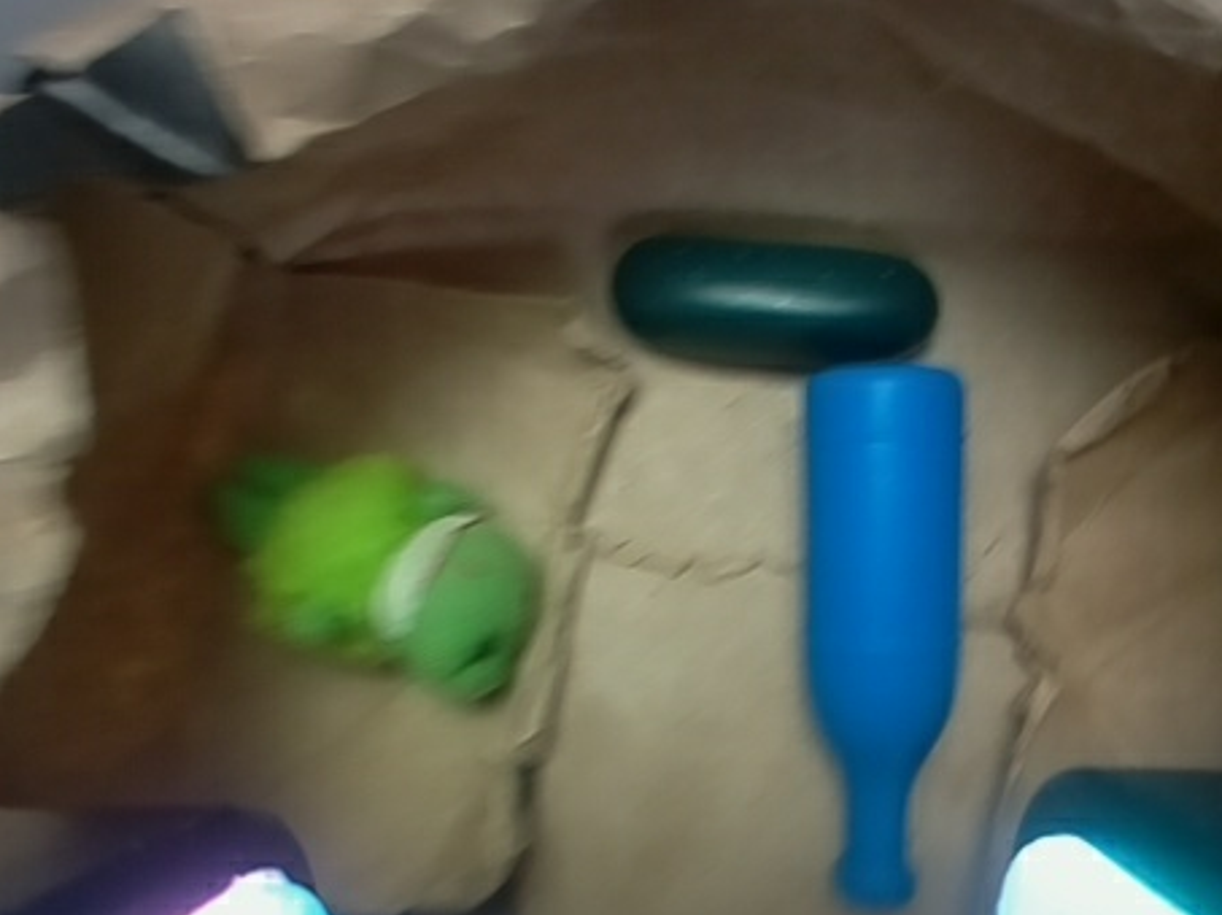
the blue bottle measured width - 3.0cm.
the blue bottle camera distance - 17.1cm.
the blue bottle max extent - 11.0cm.
